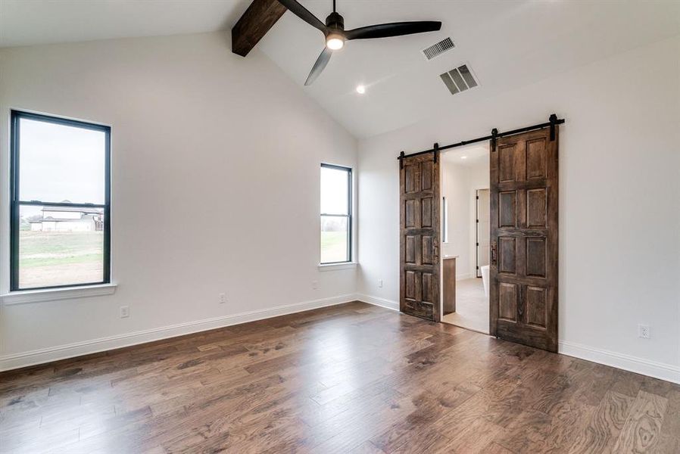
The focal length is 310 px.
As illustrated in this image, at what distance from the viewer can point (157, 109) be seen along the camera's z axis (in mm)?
3760

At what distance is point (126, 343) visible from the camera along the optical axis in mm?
3545

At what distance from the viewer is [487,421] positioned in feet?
7.18

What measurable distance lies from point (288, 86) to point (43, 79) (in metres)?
2.91

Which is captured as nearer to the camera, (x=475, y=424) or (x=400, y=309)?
(x=475, y=424)

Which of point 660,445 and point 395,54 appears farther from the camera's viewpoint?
point 395,54

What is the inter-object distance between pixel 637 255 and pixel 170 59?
550cm

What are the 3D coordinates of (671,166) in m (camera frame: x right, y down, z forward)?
(2.92, -0.53, 2.74)

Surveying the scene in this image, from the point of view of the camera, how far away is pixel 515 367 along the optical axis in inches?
119

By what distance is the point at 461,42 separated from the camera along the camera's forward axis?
337cm

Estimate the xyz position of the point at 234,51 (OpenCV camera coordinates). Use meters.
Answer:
(-1.47, -2.44, 4.31)

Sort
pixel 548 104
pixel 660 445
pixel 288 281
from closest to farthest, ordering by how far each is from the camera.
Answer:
pixel 660 445
pixel 548 104
pixel 288 281

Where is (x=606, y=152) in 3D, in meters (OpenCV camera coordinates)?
(2.64, -0.74, 3.07)

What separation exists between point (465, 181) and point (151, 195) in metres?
7.32

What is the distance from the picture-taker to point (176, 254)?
3.88 meters

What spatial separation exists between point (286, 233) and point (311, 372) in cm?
238

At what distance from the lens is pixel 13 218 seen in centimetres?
303

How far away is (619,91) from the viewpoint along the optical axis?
300cm

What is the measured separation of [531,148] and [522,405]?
2637 millimetres

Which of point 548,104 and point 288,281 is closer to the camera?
point 548,104

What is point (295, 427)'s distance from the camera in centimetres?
213

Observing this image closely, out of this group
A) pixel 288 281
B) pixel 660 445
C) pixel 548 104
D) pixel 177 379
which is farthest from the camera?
pixel 288 281

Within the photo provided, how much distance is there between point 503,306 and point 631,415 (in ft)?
5.14
